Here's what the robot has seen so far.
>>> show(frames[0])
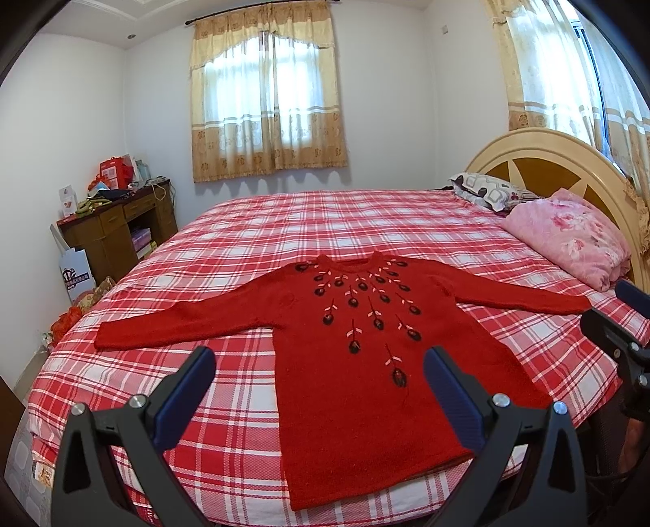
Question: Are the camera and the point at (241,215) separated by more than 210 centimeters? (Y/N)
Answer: N

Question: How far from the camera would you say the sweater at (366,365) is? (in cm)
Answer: It's roughly 32.7 centimeters from the lens.

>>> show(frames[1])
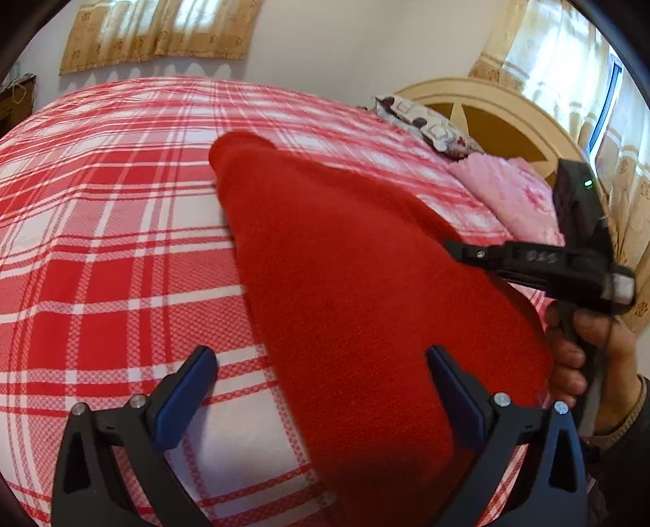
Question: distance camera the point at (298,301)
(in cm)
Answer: Close to 11.1 centimeters.

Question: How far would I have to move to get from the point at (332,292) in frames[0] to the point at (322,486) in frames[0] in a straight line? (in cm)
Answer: Best guess: 35.6 centimeters.

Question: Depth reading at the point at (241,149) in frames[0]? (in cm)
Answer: 199.1 centimeters from the camera.

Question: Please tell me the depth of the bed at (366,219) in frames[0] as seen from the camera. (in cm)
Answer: About 92.2 centimeters.

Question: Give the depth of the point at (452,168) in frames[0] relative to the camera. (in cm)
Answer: About 186.0 centimeters from the camera.

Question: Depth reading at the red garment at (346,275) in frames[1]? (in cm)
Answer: About 11.7 centimeters.

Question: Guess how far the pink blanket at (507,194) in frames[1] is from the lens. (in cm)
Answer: 52.4 centimeters, roughly.

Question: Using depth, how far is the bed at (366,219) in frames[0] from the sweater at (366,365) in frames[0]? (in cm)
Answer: approx 69.7 centimeters

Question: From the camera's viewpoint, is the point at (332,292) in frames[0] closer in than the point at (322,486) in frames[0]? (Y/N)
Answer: N

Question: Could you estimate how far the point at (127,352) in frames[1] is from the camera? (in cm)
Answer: Its depth is about 8.9 centimeters.

